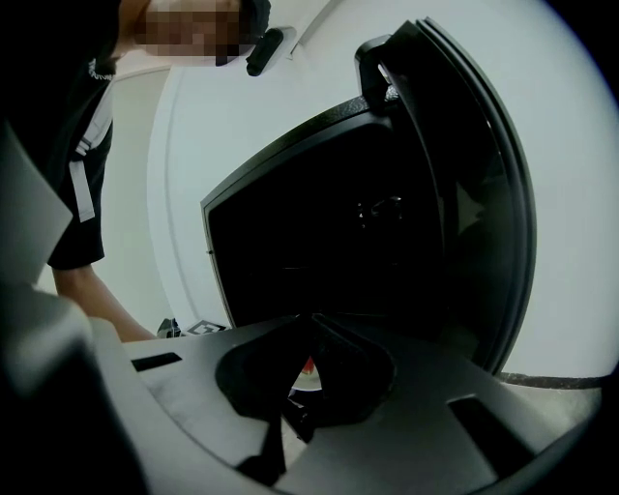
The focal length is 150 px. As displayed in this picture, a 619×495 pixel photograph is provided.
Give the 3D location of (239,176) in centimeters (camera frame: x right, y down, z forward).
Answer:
(-9.6, -9.1, 17.5)

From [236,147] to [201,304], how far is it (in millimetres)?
745

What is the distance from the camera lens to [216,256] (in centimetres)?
24.6

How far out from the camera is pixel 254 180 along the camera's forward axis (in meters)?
0.166

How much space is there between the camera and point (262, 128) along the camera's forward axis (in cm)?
59.3

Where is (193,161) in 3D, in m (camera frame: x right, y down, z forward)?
(-0.555, -0.390, 0.529)

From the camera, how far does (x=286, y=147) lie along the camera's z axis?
13.2cm

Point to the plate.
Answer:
(302, 380)

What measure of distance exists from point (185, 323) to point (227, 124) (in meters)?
0.978

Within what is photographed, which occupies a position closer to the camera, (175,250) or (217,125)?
(175,250)

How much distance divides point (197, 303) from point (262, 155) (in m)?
0.670

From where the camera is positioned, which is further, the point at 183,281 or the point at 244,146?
the point at 244,146

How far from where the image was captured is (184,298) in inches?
19.12

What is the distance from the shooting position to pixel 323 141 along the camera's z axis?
115mm

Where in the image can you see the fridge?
(319,223)

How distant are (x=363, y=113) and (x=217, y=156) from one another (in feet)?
2.558

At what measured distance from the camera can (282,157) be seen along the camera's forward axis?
0.137 meters

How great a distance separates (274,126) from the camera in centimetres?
59.8
